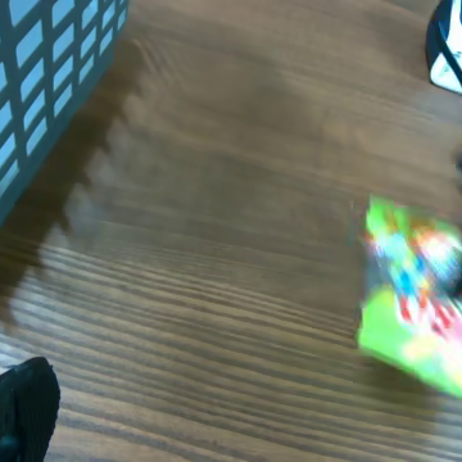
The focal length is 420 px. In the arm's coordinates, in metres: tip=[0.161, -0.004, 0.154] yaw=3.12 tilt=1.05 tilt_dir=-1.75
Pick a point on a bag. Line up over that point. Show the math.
Bag: at (438, 302)
Going straight down, the gripper lands at: (185, 449)
Offset right in the picture ≈ 0.159 m
Offset up in the picture ≈ 0.094 m
Picture right, in the arm's axes = (cos(yaw), sin(yaw)) = (cos(3.12), sin(3.12)) = (-1.000, 0.022)
Picture up, in the arm's axes = (-sin(yaw), cos(yaw)) = (-0.022, -1.000)
Move = offset right × picture right + offset up × picture up = 0.159 × (-1.000, 0.022) + 0.094 × (-0.022, -1.000) = (-0.161, -0.091) m
Goal = tip + move = (0.161, -0.004) + (-0.161, -0.091) = (0.000, -0.095) m
Distance to move = √((-0.161)² + (-0.091)²) = 0.185 m
Lined up already (within 0.02 m)? 0.185 ≥ 0.02, so no
